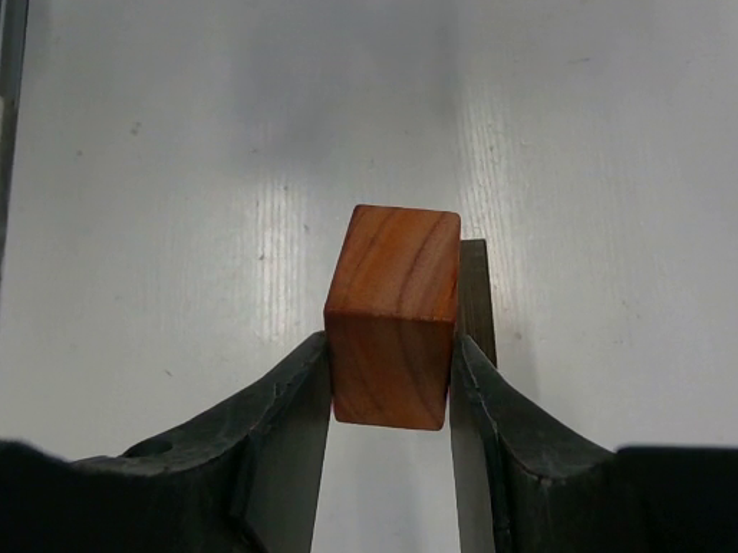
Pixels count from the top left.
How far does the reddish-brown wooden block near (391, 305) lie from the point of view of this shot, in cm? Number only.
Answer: 12.5
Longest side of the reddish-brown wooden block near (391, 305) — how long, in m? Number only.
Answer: 0.057
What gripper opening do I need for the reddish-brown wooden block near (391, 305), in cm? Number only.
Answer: 2.9
